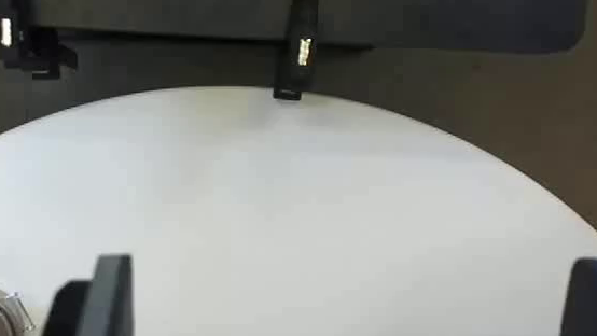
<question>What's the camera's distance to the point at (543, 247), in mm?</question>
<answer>693 millimetres</answer>
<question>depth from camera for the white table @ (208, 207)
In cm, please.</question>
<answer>66.7 centimetres</answer>
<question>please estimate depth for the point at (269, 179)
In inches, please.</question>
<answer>26.4 inches</answer>
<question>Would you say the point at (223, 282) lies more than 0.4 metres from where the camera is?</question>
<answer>yep</answer>
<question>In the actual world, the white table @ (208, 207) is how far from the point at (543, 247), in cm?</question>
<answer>28.3 centimetres</answer>
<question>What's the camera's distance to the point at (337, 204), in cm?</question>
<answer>67.6 centimetres</answer>
